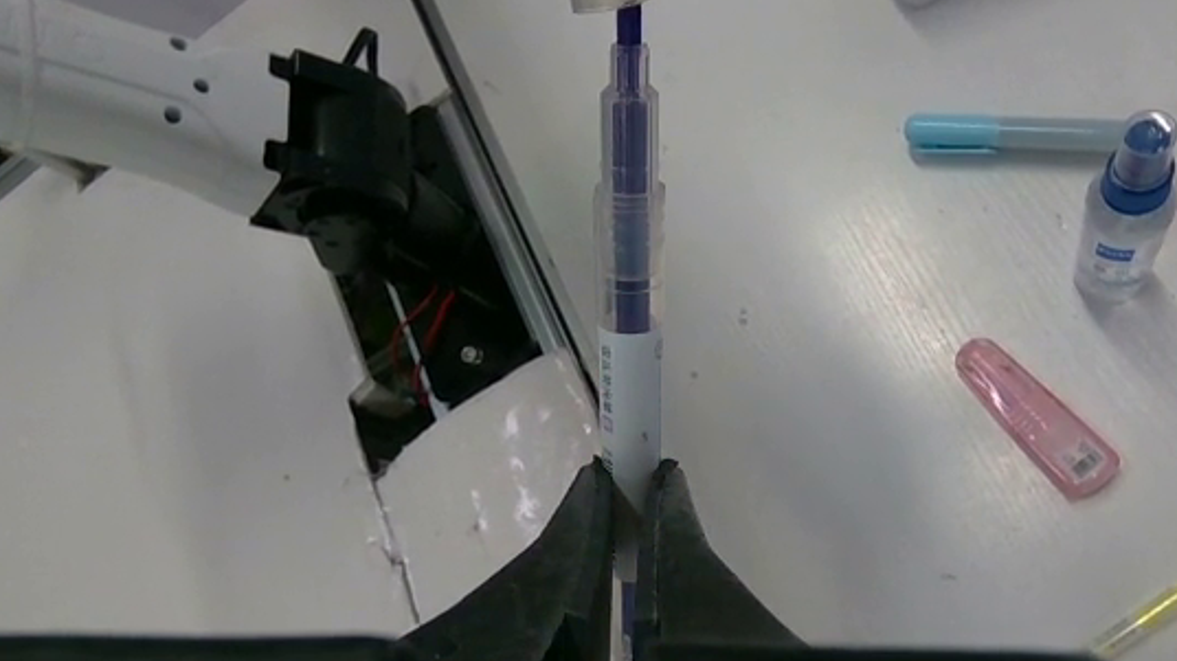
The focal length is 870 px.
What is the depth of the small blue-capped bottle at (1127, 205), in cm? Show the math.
Real span ≈ 3.0 cm
Edges: (1089, 200), (1173, 213)
Span in pixels = √((1173 − 1089)² + (213 − 200)²) = 85 px
Depth = focal length × real span ÷ span in pixels = 870 × 3.0 ÷ 85 = 30.7 cm
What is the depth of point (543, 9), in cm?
55.9
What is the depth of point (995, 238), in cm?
41.8
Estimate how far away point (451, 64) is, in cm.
57.7
